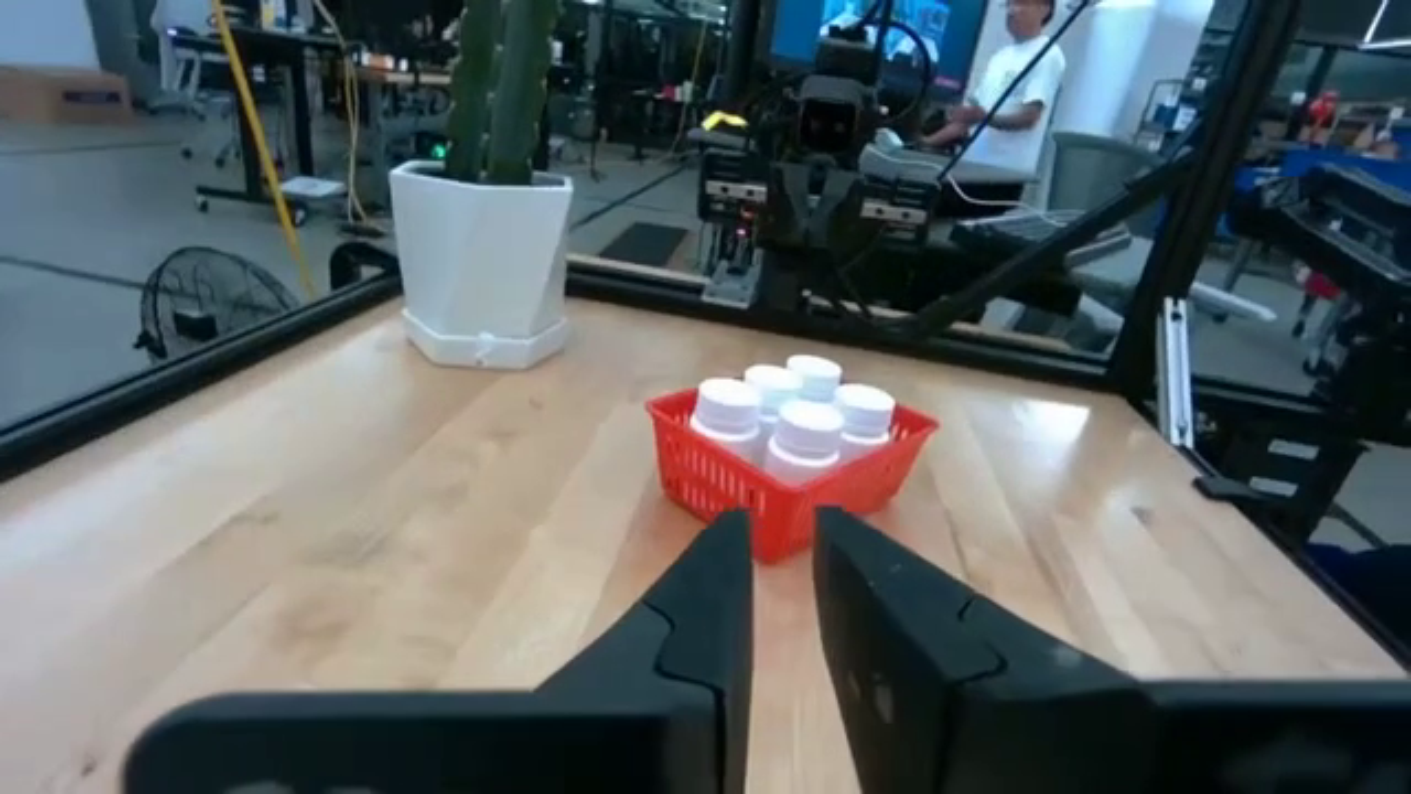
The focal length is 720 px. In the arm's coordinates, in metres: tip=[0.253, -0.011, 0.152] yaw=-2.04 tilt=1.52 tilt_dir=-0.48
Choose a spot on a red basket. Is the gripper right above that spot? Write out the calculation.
Red basket: at (713, 481)
Where the gripper would land: below the image
Gap right in the image ≈ 0.010 m
Gap up in the image ≈ 0.244 m
Image right, in the arm's axes = (cos(yaw), sin(yaw)) = (cos(-2.04), sin(-2.04)) = (-0.452, -0.892)
Image up, in the arm's axes = (-sin(yaw), cos(yaw)) = (0.892, -0.452)
Move = gap right × image right + gap up × image up = 0.010 × (-0.452, -0.892) + 0.244 × (0.892, -0.452) = (0.213, -0.119) m
Target = tip + move = (0.253, -0.011) + (0.213, -0.119) = (0.466, -0.130) m
Distance to move = √(0.213² + (-0.119)²) = 0.244 m
Lined up (within 0.02 m)? 0.244 ≥ 0.02, so no
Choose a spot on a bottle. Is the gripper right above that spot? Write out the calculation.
Bottle: at (801, 453)
Where the gripper would land: below the image
Gap right in the image ≈ 0.054 m
Gap up in the image ≈ 0.247 m
Image right, in the arm's axes = (cos(yaw), sin(yaw)) = (cos(-2.04), sin(-2.04)) = (-0.452, -0.892)
Image up, in the arm's axes = (-sin(yaw), cos(yaw)) = (0.892, -0.452)
Move = gap right × image right + gap up × image up = 0.054 × (-0.452, -0.892) + 0.247 × (0.892, -0.452) = (0.196, -0.160) m
Target = tip + move = (0.253, -0.011) + (0.196, -0.160) = (0.449, -0.171) m
Distance to move = √(0.196² + (-0.160)²) = 0.253 m
Lined up (within 0.02 m)? 0.253 ≥ 0.02, so no
